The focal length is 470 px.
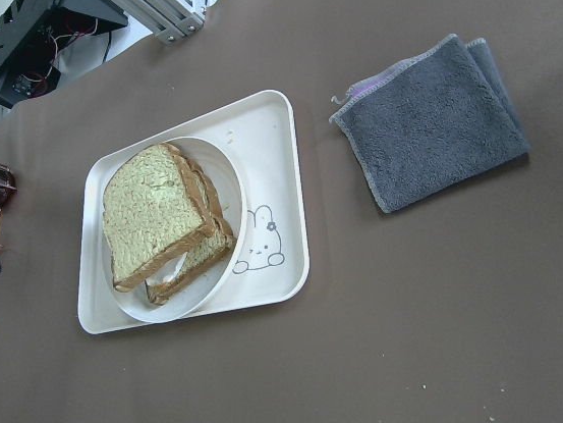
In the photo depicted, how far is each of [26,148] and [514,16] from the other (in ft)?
2.248

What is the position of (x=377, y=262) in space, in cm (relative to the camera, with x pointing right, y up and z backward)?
(8.1, -4.3, -40.0)

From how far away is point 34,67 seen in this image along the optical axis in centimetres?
86.0

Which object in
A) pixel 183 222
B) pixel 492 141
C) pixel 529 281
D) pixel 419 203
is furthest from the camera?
pixel 183 222

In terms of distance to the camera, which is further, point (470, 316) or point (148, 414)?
point (148, 414)

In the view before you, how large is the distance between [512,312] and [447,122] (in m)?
0.157

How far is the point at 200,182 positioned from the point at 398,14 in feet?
0.846

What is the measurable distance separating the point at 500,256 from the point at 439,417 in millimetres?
127

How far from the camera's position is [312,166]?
0.456 m

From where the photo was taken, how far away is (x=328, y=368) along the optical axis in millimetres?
400

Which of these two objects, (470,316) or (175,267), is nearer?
(470,316)

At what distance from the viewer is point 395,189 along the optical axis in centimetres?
39.6

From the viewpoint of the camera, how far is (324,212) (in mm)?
438

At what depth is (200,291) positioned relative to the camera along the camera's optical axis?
0.488 meters

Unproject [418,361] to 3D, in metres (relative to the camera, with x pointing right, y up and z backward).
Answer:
(0.106, -0.115, -0.365)

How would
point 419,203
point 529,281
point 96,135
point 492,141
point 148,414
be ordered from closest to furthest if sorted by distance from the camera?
point 529,281, point 492,141, point 419,203, point 148,414, point 96,135

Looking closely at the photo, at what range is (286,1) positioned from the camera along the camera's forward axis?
1.726ft

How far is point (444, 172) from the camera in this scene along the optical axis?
0.379m

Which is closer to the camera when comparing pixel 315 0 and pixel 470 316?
pixel 470 316

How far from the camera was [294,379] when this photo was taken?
16.25 inches

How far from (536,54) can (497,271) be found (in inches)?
6.98

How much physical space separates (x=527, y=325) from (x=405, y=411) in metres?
0.110

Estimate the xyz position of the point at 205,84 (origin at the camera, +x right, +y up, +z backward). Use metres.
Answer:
(-0.091, 0.152, -0.560)
